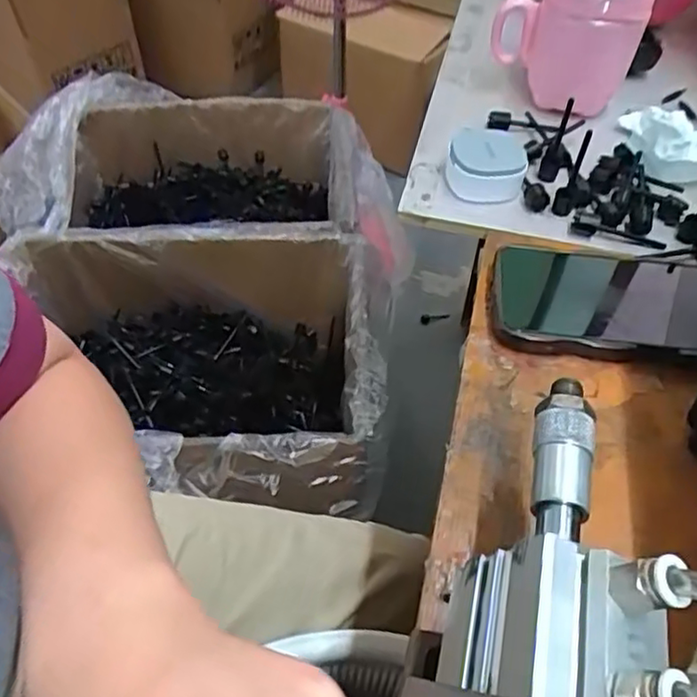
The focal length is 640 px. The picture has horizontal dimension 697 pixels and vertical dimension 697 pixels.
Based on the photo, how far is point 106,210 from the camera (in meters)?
1.072

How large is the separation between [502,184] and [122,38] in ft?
5.312

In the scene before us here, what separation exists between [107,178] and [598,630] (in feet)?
3.734

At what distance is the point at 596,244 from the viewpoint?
435 millimetres

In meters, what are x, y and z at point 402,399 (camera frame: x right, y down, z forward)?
(0.123, 0.117, 1.466)

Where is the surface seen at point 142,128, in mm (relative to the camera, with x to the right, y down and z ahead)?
(-351, -375, 1092)

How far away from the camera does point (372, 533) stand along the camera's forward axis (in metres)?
0.505

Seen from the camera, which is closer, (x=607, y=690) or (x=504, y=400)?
(x=607, y=690)

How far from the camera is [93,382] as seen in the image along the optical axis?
329 mm

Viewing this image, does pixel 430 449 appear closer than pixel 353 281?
No

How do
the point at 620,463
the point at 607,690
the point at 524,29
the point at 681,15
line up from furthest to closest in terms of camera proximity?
1. the point at 681,15
2. the point at 524,29
3. the point at 620,463
4. the point at 607,690

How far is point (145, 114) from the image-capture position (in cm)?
107.1

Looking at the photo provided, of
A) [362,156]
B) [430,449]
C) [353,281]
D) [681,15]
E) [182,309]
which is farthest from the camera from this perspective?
[430,449]

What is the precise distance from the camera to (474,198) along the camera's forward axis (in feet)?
1.532

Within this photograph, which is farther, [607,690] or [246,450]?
[246,450]

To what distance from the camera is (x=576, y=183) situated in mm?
453

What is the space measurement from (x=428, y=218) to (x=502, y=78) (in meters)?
0.175

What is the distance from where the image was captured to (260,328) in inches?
35.80

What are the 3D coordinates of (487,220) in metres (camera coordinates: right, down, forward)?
(0.097, -0.090, 0.447)

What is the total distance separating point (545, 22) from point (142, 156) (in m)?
0.817

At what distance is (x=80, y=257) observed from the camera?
83.1 cm

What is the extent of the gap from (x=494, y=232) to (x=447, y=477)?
0.199 meters

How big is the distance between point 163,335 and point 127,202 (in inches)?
13.23
